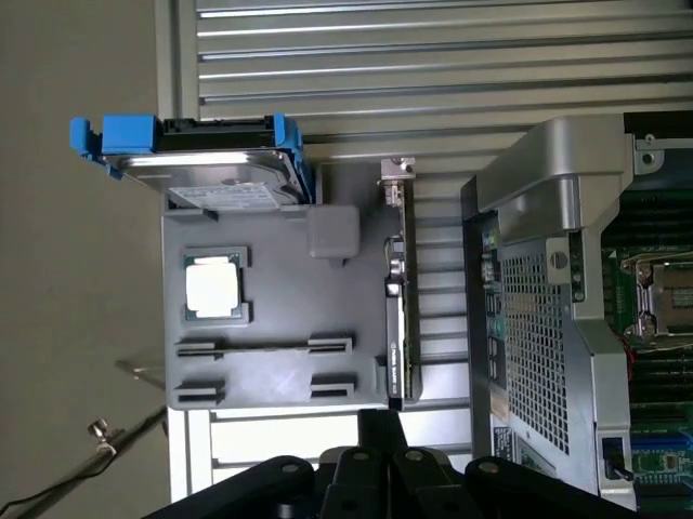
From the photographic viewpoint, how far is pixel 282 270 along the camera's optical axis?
0.368m

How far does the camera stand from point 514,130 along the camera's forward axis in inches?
14.93

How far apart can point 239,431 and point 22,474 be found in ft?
4.221

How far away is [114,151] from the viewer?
22.1 cm

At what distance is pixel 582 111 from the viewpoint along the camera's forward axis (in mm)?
383

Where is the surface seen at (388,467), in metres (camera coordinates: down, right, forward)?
(0.052, 0.011, 0.108)

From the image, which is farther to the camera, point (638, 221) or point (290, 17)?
point (290, 17)

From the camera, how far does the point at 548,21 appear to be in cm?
38.9

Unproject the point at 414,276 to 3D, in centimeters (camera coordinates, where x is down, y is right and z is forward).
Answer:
(1.0, 5.9, 37.0)

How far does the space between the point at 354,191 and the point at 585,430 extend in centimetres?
24.6

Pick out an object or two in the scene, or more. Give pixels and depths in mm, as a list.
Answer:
- hard drive [222,178]: 258 mm
- gpu [397,314]: 287 mm
- grey tray [283,314]: 366 mm
- processor chip [214,285]: 353 mm

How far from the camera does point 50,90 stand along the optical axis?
4.151 ft

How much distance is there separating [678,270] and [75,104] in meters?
1.495

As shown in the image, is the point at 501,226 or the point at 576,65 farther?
the point at 576,65

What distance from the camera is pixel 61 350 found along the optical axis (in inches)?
48.56

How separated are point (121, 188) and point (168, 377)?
107.5 centimetres

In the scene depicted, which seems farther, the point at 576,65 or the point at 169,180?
the point at 576,65

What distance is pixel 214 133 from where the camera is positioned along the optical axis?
8.80 inches
